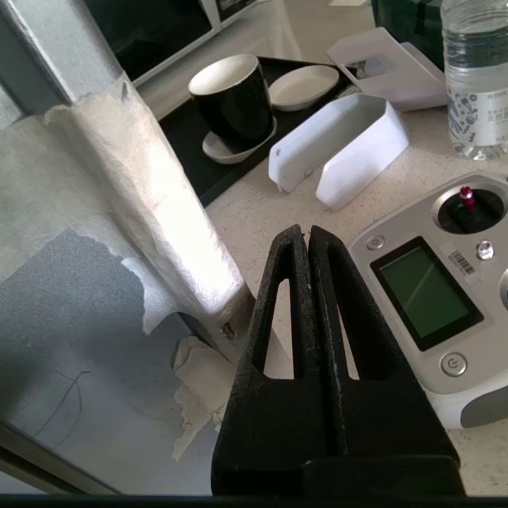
<question>Tell me the distance from the viewpoint to the black cup seen at <229, 90>. Measure in centimeters.</question>
<answer>53.2 centimetres</answer>
<question>What's the minimum gripper opening that fits around the black cup seen at <229, 90> in centimeters?</question>
<answer>8.6 centimetres</answer>
